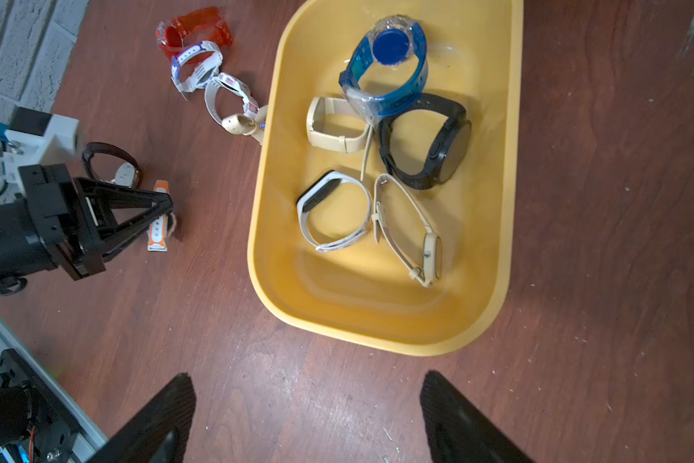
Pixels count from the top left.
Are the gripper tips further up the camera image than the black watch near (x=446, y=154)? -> No.
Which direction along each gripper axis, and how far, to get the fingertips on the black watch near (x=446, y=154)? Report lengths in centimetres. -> Right: 9.0 cm; up: 5.3 cm; forward: 12.4 cm.
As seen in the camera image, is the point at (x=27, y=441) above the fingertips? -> No.
